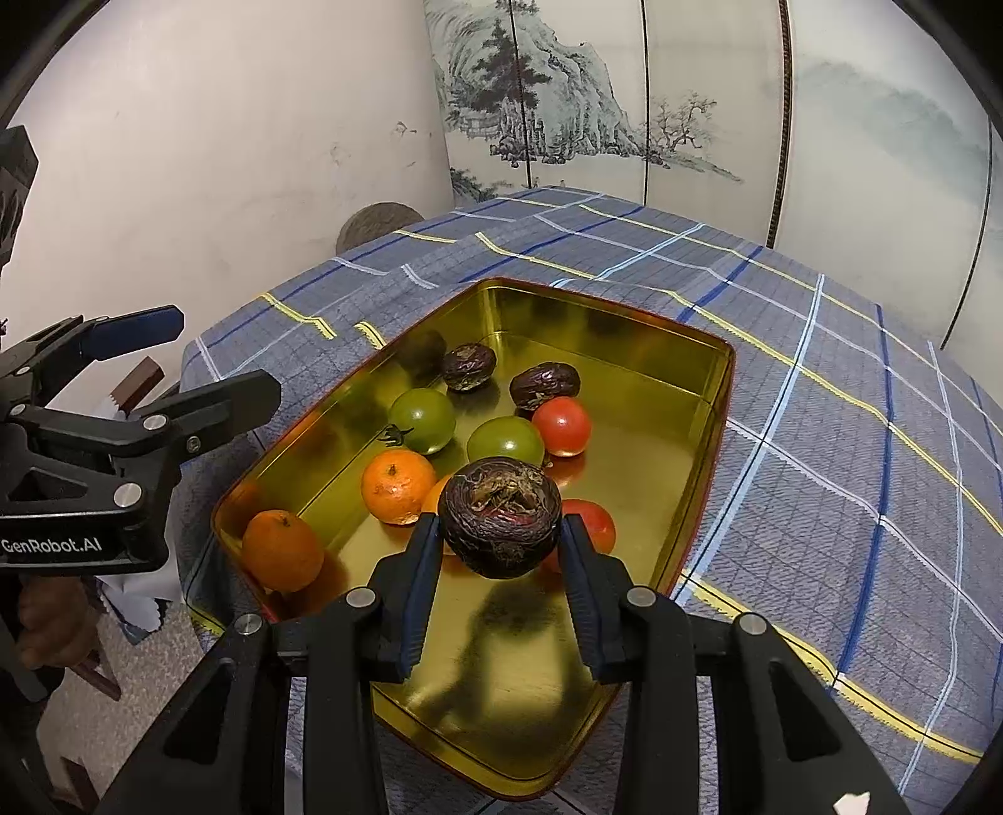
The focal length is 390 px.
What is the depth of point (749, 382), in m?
0.234
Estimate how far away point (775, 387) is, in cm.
22.9
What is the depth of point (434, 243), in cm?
46.3
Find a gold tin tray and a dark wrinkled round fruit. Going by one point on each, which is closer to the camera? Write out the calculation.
Gold tin tray: pixel (503, 703), depth: about 12.4 cm
Dark wrinkled round fruit: pixel (468, 366), depth: about 23.4 cm
Compare the depths: 12.4 < 23.4
Closer: gold tin tray
